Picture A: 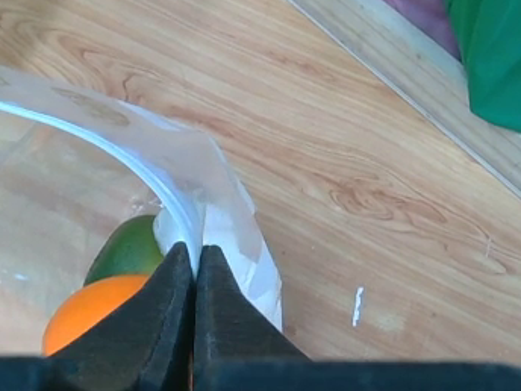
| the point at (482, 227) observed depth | 421 millimetres |
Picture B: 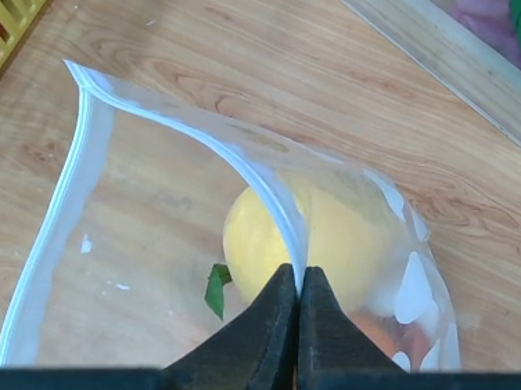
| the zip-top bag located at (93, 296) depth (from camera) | 385 millimetres |
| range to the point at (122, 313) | 380 millimetres |
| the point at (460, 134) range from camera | 409 millimetres |
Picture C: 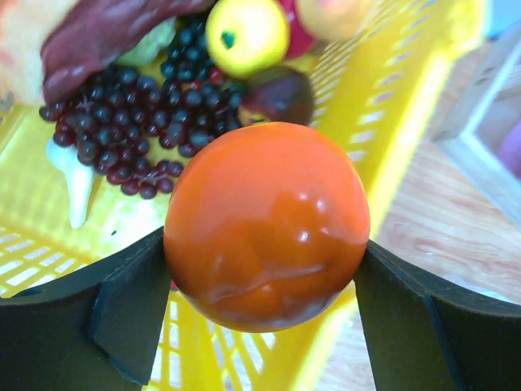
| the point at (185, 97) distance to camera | 323 millimetres |
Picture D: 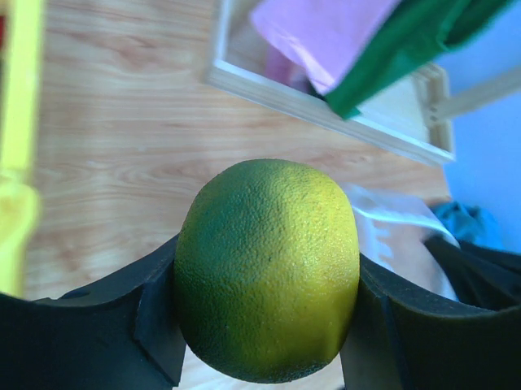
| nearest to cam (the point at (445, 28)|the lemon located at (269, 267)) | the lemon located at (269, 267) |
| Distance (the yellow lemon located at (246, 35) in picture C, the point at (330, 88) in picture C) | 97 millimetres |
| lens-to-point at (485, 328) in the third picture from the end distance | 359 millimetres |
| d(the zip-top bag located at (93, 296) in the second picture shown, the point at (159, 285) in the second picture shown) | 46 millimetres |
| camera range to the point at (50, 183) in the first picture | 394 millimetres |
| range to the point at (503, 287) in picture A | 409 millimetres |
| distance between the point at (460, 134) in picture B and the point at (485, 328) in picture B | 150 millimetres |
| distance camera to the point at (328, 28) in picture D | 302 millimetres |
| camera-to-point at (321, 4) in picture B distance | 459 millimetres |
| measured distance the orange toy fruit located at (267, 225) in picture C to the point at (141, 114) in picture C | 276 millimetres |
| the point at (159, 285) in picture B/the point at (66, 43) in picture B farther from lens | the point at (66, 43) in picture B |
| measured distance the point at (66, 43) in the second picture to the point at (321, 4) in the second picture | 212 millimetres |
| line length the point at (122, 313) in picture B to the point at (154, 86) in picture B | 178 millimetres |
